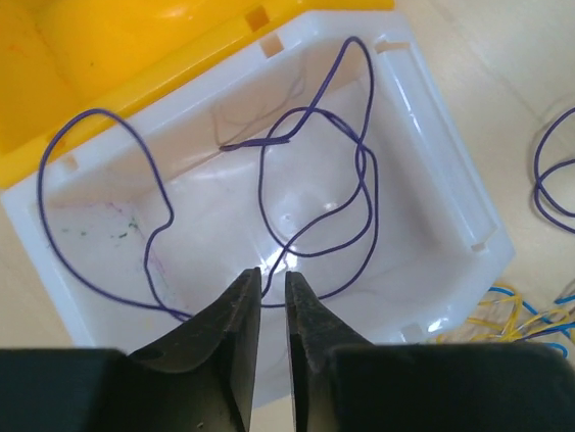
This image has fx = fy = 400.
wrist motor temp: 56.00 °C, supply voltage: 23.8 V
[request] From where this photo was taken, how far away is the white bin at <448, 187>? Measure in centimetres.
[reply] 16.8 centimetres
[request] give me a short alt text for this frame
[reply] Gripper above purple cord in a white bin
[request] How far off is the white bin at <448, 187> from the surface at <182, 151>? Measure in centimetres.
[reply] 11.8 centimetres
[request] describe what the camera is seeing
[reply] A dark gripper is over a white bin holding a purple cord, with a yellow container beside it and more purple, yellow and blue strands on the table.
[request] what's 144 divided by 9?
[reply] 16
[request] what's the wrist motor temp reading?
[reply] The wrist motor temperature is 56.00 °C.
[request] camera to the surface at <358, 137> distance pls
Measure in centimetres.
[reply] 20.9 centimetres
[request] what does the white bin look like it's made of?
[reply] The white bin looks like it's made of plastic.
